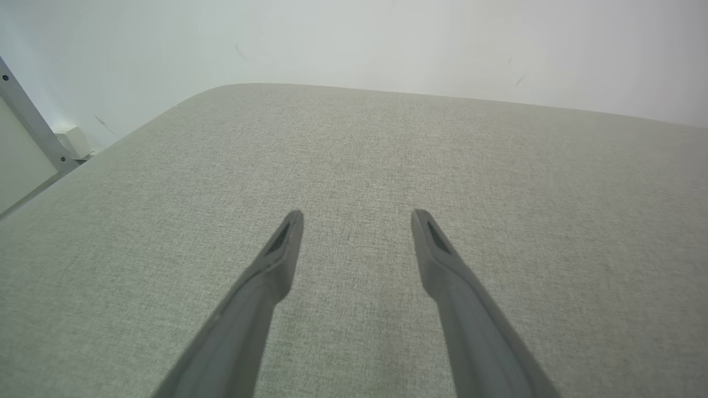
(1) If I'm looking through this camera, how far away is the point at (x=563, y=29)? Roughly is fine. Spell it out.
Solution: Forty-seven centimetres.
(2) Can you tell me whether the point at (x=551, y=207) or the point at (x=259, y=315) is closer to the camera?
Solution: The point at (x=259, y=315).
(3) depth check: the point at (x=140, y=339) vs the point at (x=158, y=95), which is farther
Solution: The point at (x=158, y=95).
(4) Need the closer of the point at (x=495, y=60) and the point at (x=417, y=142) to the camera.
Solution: The point at (x=417, y=142).
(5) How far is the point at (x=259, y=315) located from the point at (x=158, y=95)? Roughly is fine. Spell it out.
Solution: Eighty centimetres.
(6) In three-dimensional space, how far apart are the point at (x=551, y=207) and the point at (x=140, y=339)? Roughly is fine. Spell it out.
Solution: Thirty centimetres.
